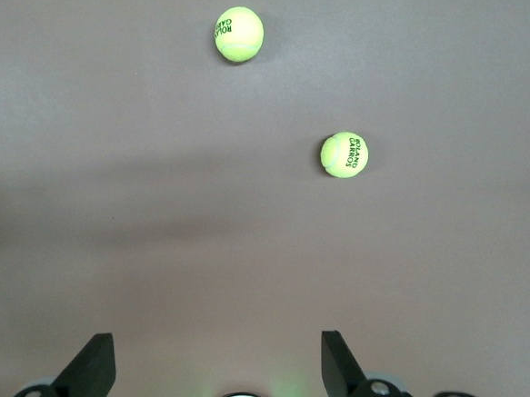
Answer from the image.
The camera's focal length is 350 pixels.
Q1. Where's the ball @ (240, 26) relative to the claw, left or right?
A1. right

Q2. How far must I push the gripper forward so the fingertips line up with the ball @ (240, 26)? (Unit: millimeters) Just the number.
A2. 326

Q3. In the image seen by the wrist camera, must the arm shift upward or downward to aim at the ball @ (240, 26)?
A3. up

